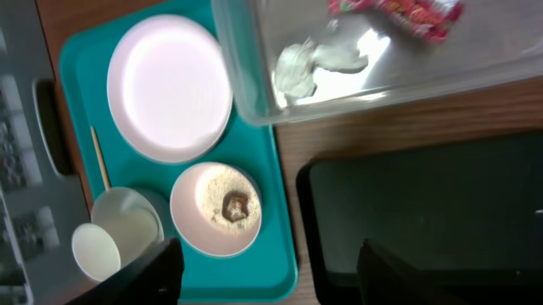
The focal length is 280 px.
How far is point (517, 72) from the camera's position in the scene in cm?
27.0

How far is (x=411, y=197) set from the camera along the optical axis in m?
0.31

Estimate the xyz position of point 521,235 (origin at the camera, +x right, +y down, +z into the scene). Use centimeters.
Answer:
(27.0, 9.1, 29.3)

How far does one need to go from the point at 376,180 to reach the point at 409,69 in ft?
0.42

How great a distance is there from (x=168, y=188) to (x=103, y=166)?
114mm

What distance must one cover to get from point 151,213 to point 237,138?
0.581 feet

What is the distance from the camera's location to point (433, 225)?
0.31 meters

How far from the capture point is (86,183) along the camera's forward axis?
44.1 centimetres

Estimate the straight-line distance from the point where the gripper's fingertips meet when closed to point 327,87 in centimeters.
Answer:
25.7

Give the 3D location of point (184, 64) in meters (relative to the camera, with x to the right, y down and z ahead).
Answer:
(-0.109, -0.112, 0.354)

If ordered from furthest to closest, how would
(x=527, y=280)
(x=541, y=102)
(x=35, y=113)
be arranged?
(x=35, y=113) > (x=527, y=280) > (x=541, y=102)

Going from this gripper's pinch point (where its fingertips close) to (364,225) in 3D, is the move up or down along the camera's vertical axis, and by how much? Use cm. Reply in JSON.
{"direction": "down", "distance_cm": 5.6}

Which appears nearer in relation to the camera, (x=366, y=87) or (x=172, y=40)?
(x=366, y=87)

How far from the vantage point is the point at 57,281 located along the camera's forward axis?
39.5 centimetres

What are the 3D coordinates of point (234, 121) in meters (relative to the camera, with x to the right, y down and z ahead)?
(-0.045, -0.038, 0.357)

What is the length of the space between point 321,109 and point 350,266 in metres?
0.20

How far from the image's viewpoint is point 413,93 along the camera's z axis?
0.30m

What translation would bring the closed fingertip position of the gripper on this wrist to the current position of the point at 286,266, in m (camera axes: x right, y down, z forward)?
(0.023, 0.121, 0.276)

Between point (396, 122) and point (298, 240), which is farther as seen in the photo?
point (298, 240)

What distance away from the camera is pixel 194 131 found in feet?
1.20

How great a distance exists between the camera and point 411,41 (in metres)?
0.29

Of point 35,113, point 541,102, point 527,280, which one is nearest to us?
point 541,102

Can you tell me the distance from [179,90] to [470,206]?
1.226 feet

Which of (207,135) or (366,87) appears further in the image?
(207,135)

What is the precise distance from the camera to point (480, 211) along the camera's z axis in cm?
29.8

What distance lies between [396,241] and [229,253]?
0.20 metres

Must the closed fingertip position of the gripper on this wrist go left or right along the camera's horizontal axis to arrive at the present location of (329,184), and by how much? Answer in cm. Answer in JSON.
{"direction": "right", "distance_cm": 7.4}
